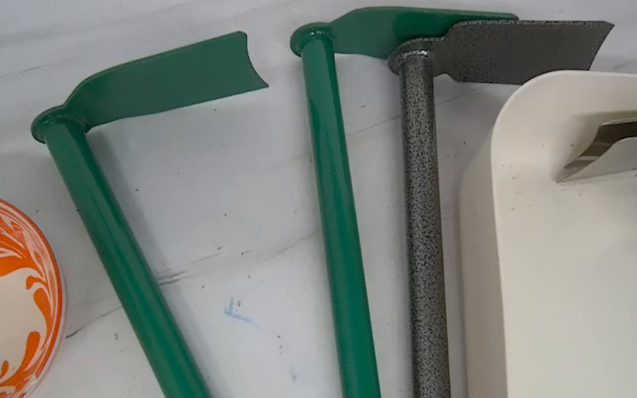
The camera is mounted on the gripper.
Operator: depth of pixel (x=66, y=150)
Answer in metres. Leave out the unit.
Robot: 0.282
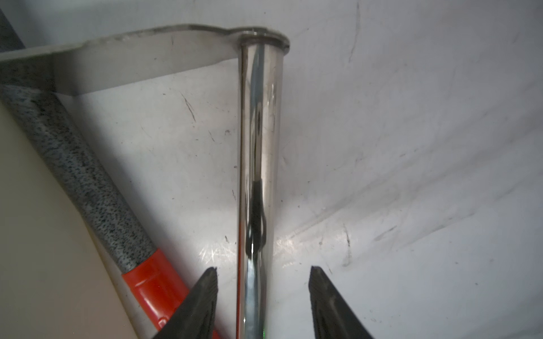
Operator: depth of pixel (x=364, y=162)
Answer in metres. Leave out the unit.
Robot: 0.117
